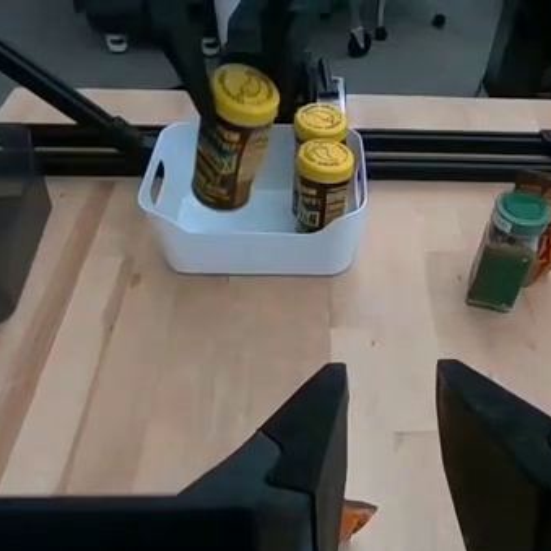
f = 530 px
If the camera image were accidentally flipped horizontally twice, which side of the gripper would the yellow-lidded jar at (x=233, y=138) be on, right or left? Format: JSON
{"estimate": "left"}

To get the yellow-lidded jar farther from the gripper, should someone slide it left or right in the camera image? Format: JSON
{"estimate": "left"}

